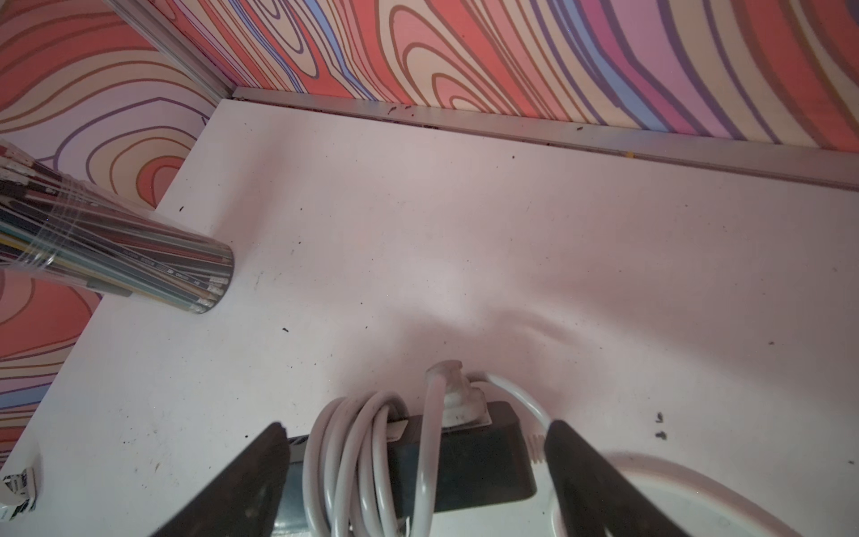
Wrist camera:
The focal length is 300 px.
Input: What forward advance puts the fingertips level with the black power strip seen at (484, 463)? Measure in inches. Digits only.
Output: 1.2
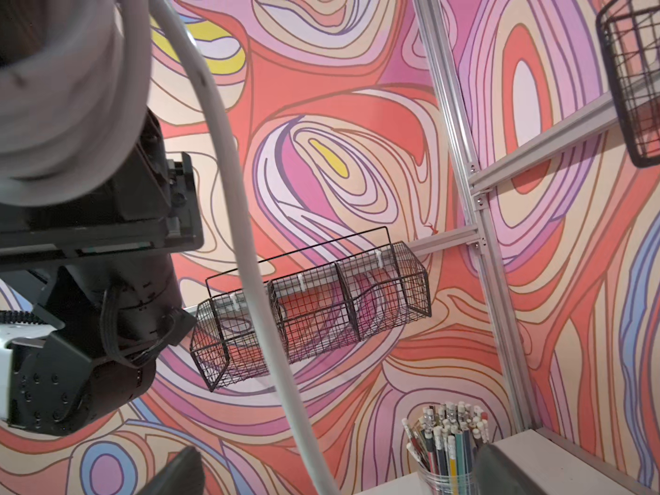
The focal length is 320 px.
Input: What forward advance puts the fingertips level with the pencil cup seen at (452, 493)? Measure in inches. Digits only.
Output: 5.3
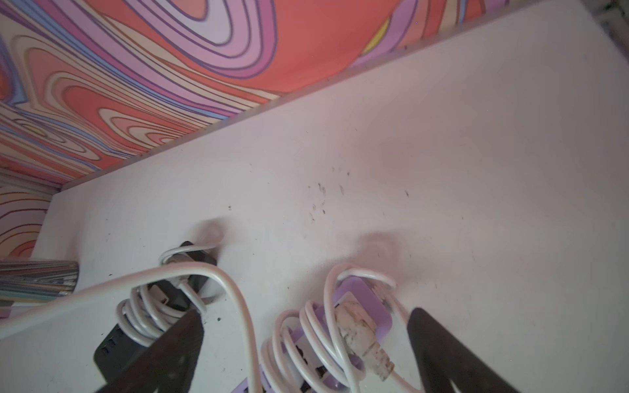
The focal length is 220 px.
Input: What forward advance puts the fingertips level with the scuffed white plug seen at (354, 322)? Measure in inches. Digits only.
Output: 1.7
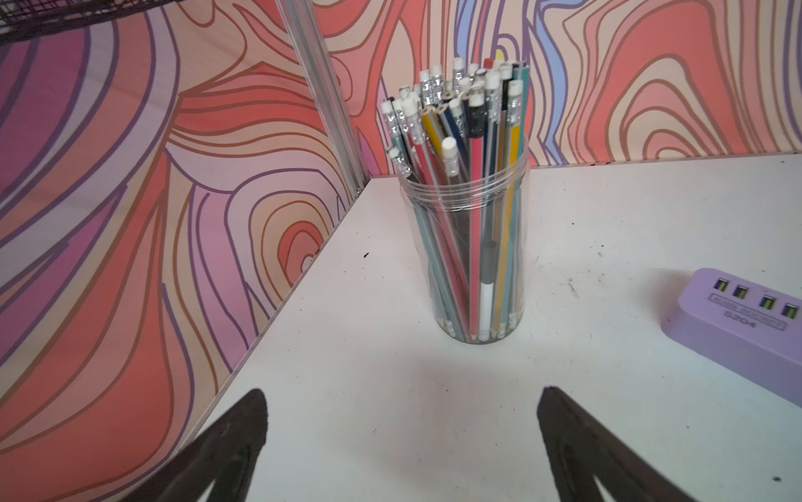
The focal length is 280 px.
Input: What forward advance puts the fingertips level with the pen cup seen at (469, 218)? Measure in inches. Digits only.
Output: 3.3
